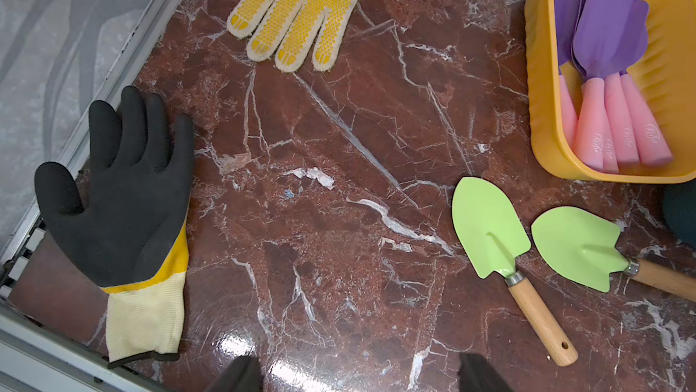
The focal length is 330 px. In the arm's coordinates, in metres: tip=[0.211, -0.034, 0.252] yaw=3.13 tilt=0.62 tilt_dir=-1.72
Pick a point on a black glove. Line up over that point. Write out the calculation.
Black glove: pixel (127, 190)
Going straight down, the gripper lands at: (334, 276)
Error right in the picture ≈ -0.194 m
Error up in the picture ≈ 0.078 m
Picture right, in the arm's axes = (cos(yaw), sin(yaw)) = (cos(3.13), sin(3.13)) = (-1.000, 0.012)
Picture up, in the arm's axes = (-sin(yaw), cos(yaw)) = (-0.012, -1.000)
Move = error right * picture right + error up * picture up = -0.194 * (-1.000, 0.012) + 0.078 * (-0.012, -1.000) = (0.193, -0.080) m
New position = tip + move = (0.211, -0.034) + (0.193, -0.080) = (0.404, -0.114) m
Length of the move = sqrt(0.193^2 + (-0.080)^2) = 0.209 m
Already lined up (within 0.02 m)? 0.209 >= 0.02, so no
